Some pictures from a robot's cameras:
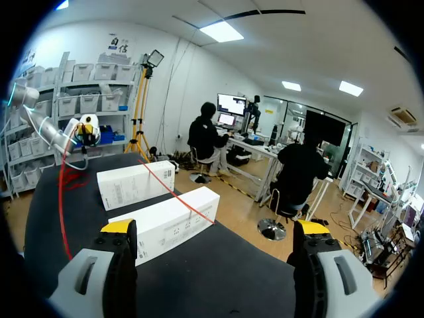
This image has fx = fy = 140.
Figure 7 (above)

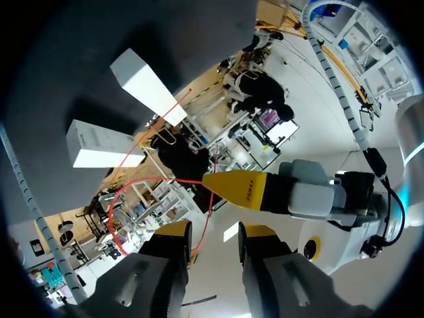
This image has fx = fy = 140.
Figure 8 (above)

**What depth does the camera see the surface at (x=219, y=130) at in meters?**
4.77 meters.

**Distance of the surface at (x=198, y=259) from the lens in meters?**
3.18 meters.

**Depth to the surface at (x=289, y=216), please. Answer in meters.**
2.29 meters.

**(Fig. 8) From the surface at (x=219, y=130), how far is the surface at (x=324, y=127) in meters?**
3.36 meters.

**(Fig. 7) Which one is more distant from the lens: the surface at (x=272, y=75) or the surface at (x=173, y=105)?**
The surface at (x=272, y=75).

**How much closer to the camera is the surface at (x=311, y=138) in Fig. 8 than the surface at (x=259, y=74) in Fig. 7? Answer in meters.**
0.56 meters.

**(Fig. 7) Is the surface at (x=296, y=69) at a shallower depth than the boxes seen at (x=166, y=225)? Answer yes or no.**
No.

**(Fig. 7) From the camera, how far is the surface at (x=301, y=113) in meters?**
4.71 meters.

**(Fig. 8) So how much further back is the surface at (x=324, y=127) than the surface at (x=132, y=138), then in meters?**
1.88 meters.

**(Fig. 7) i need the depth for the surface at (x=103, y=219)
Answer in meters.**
0.29 meters.

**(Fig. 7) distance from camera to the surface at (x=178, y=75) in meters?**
2.42 meters.

